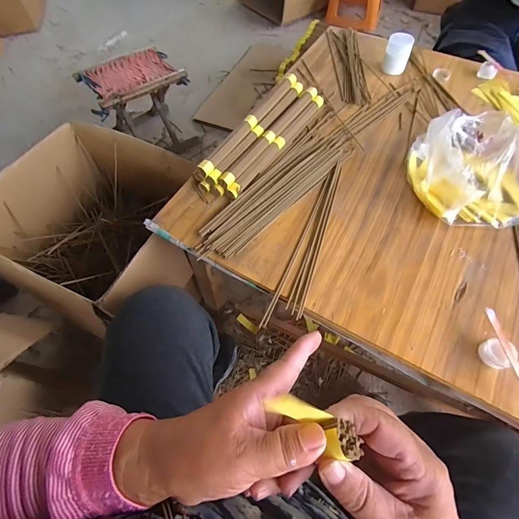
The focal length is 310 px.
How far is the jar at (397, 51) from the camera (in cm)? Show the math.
Edges: (404, 32), (390, 75)
Actual size ≈ 10.6 cm
Size in pixels = √((404 - 390)² + (75 - 32)²) = 45 px
Depth = focal length × actual size / size in pixels = 310 × 10.6 / 45 = 73.0 cm
